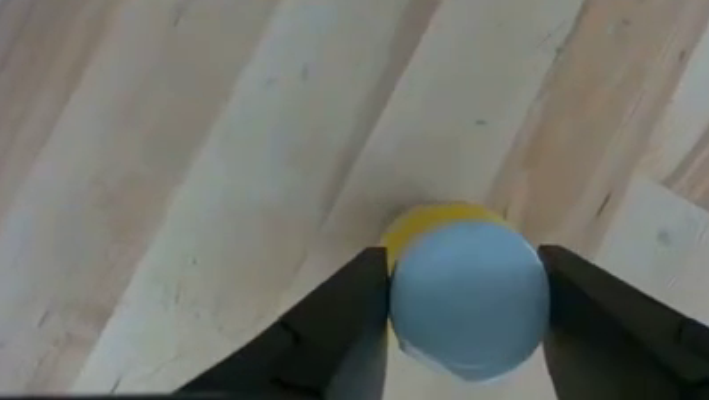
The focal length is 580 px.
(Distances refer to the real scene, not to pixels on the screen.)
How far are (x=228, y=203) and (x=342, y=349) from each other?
0.132 m

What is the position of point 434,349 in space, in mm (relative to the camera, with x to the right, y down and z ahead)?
(13, 24, 95)

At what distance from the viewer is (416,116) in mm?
193

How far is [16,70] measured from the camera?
19.6cm

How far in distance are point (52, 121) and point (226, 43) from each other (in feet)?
0.197

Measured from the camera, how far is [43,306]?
19.6cm

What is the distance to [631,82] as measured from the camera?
0.192 metres

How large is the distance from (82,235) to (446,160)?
0.119 m

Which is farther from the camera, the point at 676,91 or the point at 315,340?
the point at 676,91

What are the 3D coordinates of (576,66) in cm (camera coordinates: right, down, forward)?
(7.7, -4.6, 19.2)

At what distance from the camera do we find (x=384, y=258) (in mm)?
103

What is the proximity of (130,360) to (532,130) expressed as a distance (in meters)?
0.151

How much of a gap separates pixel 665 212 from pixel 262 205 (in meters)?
0.138

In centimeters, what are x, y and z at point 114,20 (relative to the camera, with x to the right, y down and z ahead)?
(-7.7, -5.8, 19.5)

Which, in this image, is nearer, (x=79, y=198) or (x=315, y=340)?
(x=315, y=340)

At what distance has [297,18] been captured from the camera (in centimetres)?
19.4

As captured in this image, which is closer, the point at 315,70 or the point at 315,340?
the point at 315,340

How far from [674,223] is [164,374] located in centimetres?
17.8

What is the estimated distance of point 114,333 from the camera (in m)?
0.196

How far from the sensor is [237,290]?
19.5cm

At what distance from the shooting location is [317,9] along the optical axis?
0.194 m
